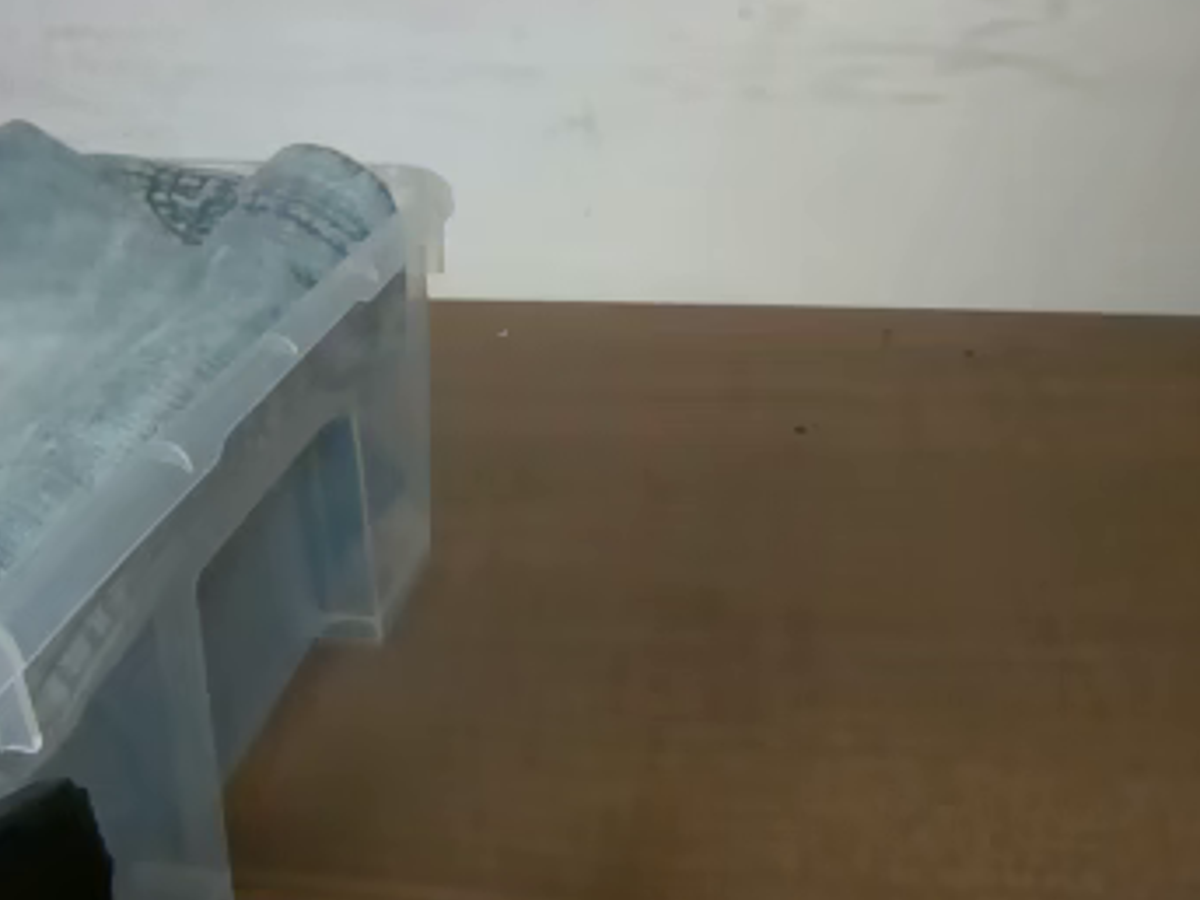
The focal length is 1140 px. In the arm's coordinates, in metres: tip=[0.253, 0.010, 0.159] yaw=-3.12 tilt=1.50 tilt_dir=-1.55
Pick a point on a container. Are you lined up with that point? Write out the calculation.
Container: at (201, 537)
Where the gripper would land if it went straight down: below the image
Error right in the image: about -0.094 m
Error up in the image: about 0.132 m
Image right, in the arm's axes = (cos(yaw), sin(yaw)) = (cos(-3.12), sin(-3.12)) = (-1.000, -0.022)
Image up, in the arm's axes = (-sin(yaw), cos(yaw)) = (0.022, -1.000)
Move = error right * image right + error up * image up = -0.094 * (-1.000, -0.022) + 0.132 * (0.022, -1.000) = (0.097, -0.130) m
New position = tip + move = (0.253, 0.010) + (0.097, -0.130) = (0.350, -0.120) m
Distance to move = sqrt(0.097^2 + (-0.130)^2) = 0.162 m
Lined up (within 0.02 m)? 0.162 >= 0.02, so no
